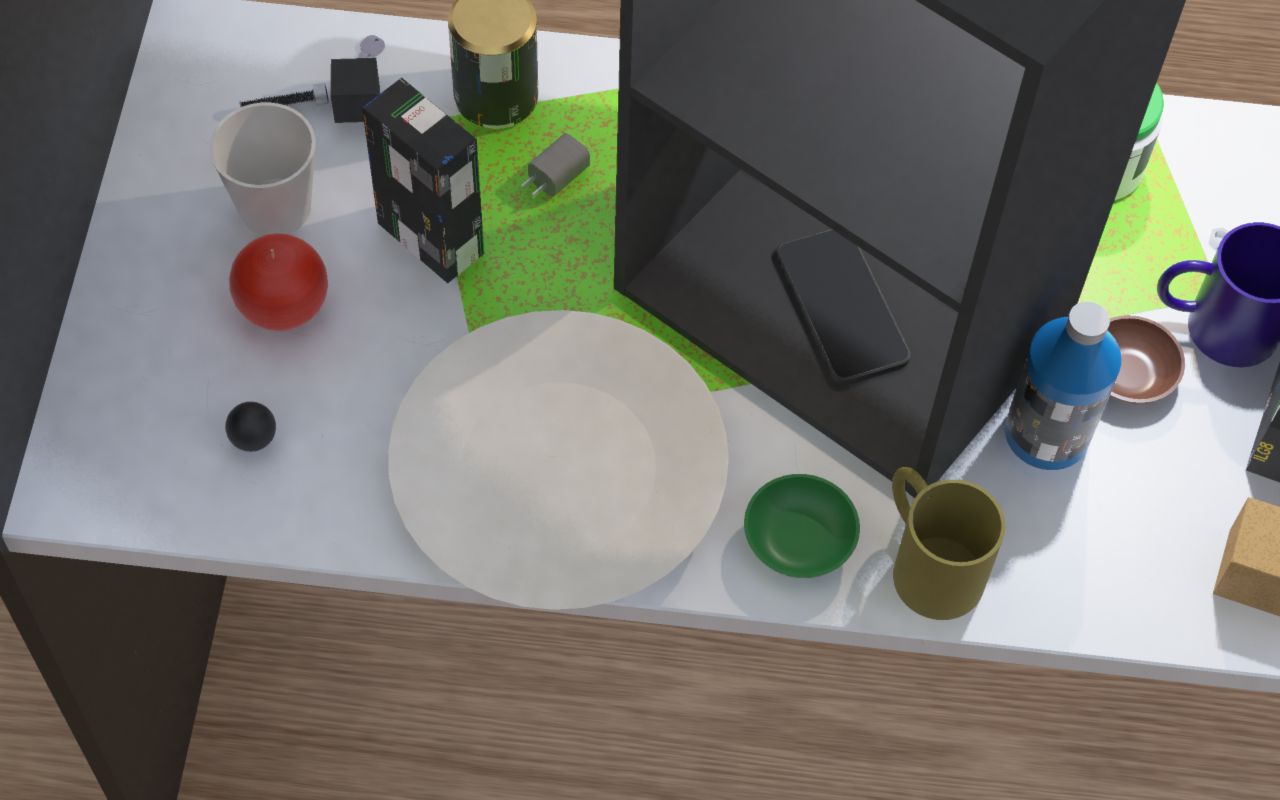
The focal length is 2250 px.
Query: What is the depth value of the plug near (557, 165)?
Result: 1.9 metres
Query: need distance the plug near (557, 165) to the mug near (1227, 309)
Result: 0.6 metres
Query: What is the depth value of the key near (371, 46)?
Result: 2.0 metres
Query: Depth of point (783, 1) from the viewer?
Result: 1.7 metres
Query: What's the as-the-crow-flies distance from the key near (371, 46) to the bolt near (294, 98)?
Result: 0.1 metres
